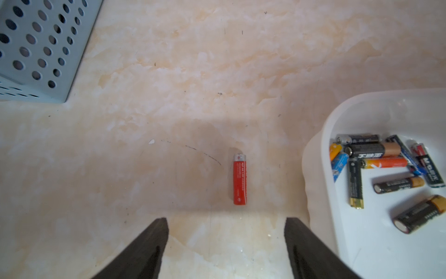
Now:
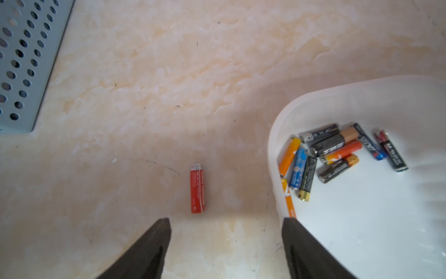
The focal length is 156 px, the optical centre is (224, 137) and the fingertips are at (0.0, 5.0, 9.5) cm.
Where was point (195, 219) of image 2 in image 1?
[235, 211]
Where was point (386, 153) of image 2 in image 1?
[422, 167]
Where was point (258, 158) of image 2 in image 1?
[302, 156]
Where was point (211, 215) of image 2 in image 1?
[253, 209]
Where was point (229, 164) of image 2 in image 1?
[272, 159]
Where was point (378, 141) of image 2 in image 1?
[415, 154]
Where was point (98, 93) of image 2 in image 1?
[136, 70]
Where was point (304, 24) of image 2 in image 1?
[355, 25]
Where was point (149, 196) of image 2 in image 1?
[187, 183]
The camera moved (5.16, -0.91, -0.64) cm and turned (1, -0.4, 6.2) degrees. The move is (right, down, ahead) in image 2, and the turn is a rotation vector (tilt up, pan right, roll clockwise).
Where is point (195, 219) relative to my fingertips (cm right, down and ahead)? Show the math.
In image 1: (235, 211)
Lens distortion: small
Without the rotation = (235, 211) rotated by (-1, 0.4, -6.2) degrees = (244, 213)
Parallax in x = 244 − 195 = 49 px
Pixels from centre = 244 − 224 = 20 px
Depth = (focal length × move right − pixels from centre × move ahead) / parallax = (156 × 5.16 − 20 × (-0.64)) / 49 = (804.96 − (-12.8)) / 49 = 817.76 / 49 = 16.7 cm
Right of the camera ≈ -3.1 cm
Down from the camera ≈ 8.2 cm
From the fingertips = (right, down, depth) − fingertips = (-3.1, 8.2, 16.7) − (0.0, 5.0, 9.5) = (-3.1, 3.2, 7.2) cm
Would closing now pinch that exact spot? no
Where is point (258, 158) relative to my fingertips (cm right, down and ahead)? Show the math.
In image 1: (302, 156)
Lens distortion: small
Without the rotation = (302, 156) rotated by (-1, 0.4, -6.2) degrees = (305, 150)
Parallax in x = 305 − 258 = 47 px
Pixels from centre = 305 − 224 = 81 px
Depth = (focal length × move right − pixels from centre × move ahead) / parallax = (156 × 5.16 − 81 × (-0.64)) / 47 = (804.96 − (-51.84)) / 47 = 856.8 / 47 = 18.2 cm
Right of the camera ≈ 4.0 cm
Down from the camera ≈ 2.3 cm
From the fingertips = (right, down, depth) − fingertips = (4.0, 2.3, 18.2) − (0.0, 5.0, 9.5) = (4.0, -2.7, 8.7) cm
Would closing now pinch that exact spot? no
